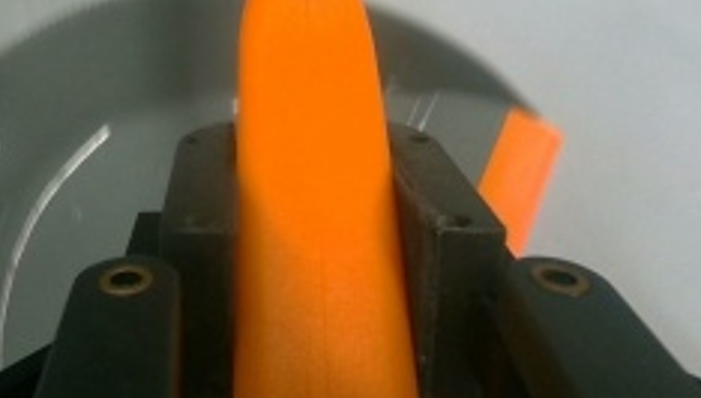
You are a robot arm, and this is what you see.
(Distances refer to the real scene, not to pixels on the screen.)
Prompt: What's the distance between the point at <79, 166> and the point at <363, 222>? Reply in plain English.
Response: It comes to 0.144 m.

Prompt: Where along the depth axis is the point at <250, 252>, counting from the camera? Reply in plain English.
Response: 0.085 m from the camera.

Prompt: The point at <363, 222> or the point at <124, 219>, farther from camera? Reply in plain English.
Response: The point at <124, 219> is farther.

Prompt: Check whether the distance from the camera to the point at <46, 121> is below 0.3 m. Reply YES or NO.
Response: YES

